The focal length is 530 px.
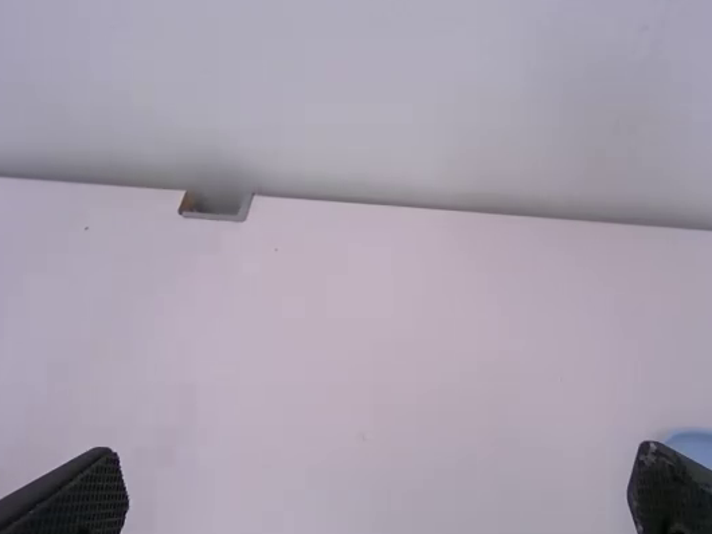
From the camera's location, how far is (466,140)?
42.5 cm

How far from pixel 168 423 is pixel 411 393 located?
0.17 m

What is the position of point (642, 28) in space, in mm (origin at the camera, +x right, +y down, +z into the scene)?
(180, -150, 327)

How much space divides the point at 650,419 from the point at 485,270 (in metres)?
0.16

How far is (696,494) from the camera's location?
0.238 feet

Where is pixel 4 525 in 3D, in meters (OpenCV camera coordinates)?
(-0.045, 0.033, 0.067)

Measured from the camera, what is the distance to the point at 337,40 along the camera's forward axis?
0.37 meters

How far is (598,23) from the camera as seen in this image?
32.9 centimetres

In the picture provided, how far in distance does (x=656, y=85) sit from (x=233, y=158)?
1.133ft

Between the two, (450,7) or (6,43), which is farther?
(6,43)

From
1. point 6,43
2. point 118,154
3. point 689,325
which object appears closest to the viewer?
point 689,325

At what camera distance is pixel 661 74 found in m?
0.35

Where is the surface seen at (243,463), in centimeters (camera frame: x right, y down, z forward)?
(-7.6, 13.3, 35.4)

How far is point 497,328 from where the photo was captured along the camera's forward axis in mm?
400

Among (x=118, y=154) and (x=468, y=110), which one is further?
(x=118, y=154)

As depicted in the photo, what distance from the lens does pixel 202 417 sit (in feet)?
1.23

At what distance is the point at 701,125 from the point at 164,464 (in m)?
0.45

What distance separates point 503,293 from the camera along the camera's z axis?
417 millimetres

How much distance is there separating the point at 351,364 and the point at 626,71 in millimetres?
279

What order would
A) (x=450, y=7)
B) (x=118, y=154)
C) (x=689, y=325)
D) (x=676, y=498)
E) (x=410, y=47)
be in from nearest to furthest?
(x=676, y=498)
(x=450, y=7)
(x=410, y=47)
(x=689, y=325)
(x=118, y=154)

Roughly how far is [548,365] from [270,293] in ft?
0.73

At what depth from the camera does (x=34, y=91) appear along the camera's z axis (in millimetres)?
457

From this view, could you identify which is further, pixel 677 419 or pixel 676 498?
pixel 677 419
